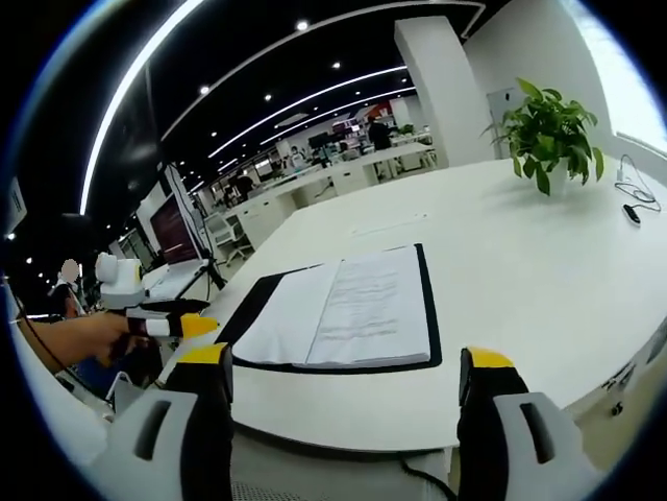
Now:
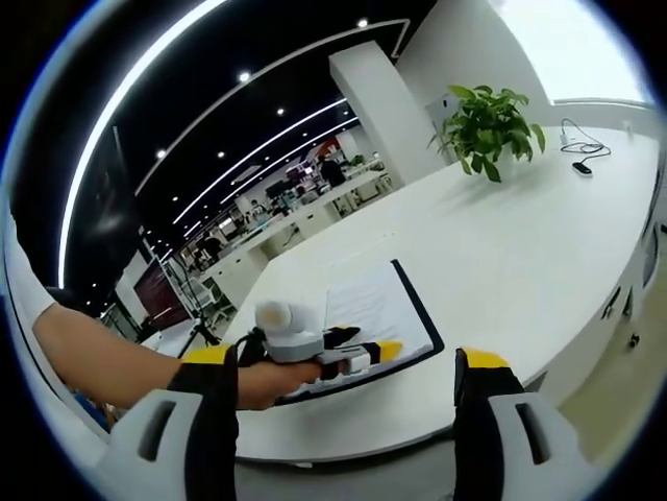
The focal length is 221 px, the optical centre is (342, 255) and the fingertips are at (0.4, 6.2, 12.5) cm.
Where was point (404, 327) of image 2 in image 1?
[407, 324]
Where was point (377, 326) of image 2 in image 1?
[380, 314]
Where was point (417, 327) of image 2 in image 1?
[420, 328]
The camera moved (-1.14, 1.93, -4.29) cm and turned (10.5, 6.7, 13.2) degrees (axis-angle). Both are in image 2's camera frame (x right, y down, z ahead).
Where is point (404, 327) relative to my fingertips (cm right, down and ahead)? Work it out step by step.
Match in image 1: (407, 324)
Lens distortion: small
With the camera's turn undone = (407, 324) rotated by (-10.5, -6.7, -13.2) degrees = (403, 353)
Parallax in y = 353 - 327 = 26 px
Pixels from centre = 353 - 255 = 98 px
Depth = (focal length × move down - pixels from centre × move ahead) / parallax = (221 × 1.93 - 98 × (-4.29)) / 26 = (426.53 - (-420.42)) / 26 = 846.95 / 26 = 32.6 cm
Right of the camera ≈ 9.9 cm
Down from the camera ≈ 11.3 cm
Offset = (right, down, depth) - fingertips = (9.9, 11.3, 32.6) - (0.4, 6.2, 12.5) = (9.5, 5.1, 20.1) cm
Between the fingers? no
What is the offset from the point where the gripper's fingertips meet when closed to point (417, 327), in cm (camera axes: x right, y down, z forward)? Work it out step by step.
Match in image 1: (420, 328)
Lens distortion: small
With the camera's turn undone = (420, 328) rotated by (-10.5, -6.7, -13.2) degrees = (416, 354)
Parallax in y = 354 - 327 = 27 px
Pixels from centre = 354 - 255 = 99 px
Depth = (focal length × move down - pixels from centre × move ahead) / parallax = (221 × 1.93 - 99 × (-4.29)) / 27 = (426.53 - (-424.71)) / 27 = 851.24 / 27 = 31.5 cm
Right of the camera ≈ 11.7 cm
Down from the camera ≈ 11.1 cm
Offset = (right, down, depth) - fingertips = (11.7, 11.1, 31.5) - (0.4, 6.2, 12.5) = (11.3, 4.9, 19.0) cm
Between the fingers? no
